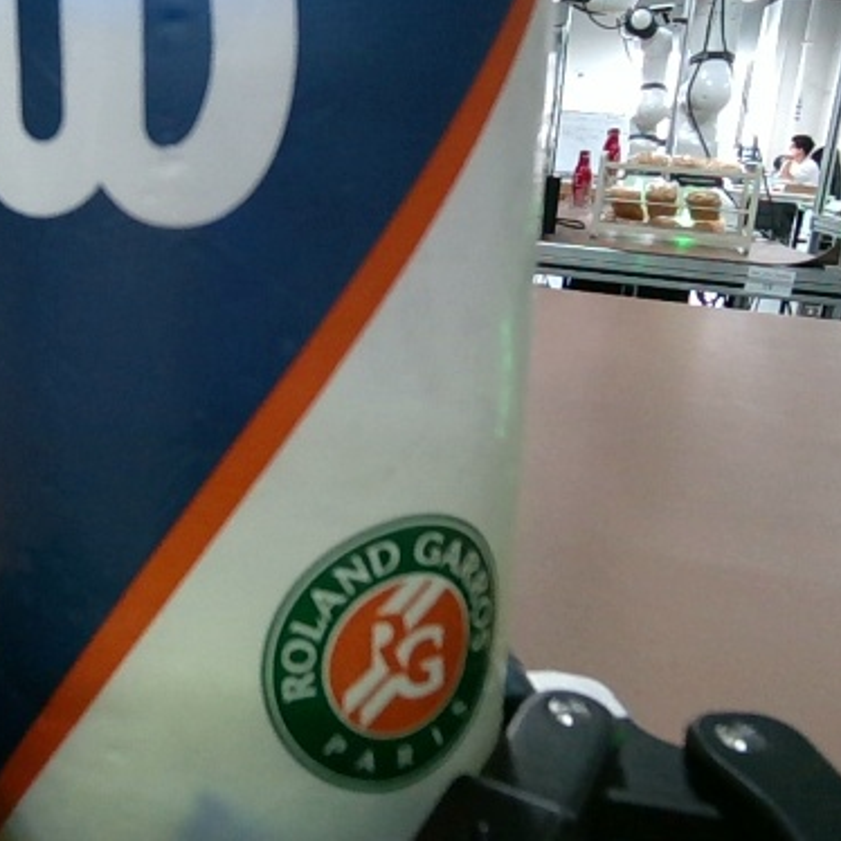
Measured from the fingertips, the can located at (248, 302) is 0.111 metres away.
